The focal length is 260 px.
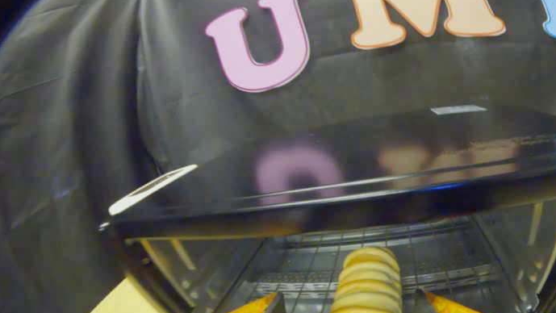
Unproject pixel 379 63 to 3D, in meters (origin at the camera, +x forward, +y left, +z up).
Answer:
(0.493, -0.195, 0.231)

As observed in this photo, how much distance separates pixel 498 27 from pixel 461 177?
1.877 feet

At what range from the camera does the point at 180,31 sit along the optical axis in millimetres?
689

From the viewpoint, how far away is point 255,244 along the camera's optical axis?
281 mm

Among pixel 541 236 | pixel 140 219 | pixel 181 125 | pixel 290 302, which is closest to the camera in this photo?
pixel 541 236

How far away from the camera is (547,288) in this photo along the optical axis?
6.6 cm

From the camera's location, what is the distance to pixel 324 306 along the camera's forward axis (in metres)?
0.198

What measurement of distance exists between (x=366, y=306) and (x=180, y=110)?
0.763 m

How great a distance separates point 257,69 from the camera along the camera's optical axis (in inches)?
24.46

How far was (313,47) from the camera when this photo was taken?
54.2 cm

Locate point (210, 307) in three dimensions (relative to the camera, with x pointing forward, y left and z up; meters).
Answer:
(0.187, 0.069, -0.141)

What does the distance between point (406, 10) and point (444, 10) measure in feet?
0.265

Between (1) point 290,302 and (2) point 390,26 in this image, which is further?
(2) point 390,26

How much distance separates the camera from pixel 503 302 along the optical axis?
0.106 metres

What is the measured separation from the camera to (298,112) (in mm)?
609

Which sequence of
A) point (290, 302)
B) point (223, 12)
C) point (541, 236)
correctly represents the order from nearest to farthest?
point (541, 236) < point (290, 302) < point (223, 12)

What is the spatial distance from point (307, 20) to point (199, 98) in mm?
368

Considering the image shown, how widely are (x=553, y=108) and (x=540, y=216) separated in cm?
54.9

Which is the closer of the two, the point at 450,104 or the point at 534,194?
the point at 534,194

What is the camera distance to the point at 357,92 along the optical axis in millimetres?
533

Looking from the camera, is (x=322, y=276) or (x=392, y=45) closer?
(x=322, y=276)

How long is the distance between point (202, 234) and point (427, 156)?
0.108m

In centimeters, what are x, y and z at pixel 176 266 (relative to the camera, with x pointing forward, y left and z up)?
(17.5, 8.4, -8.9)
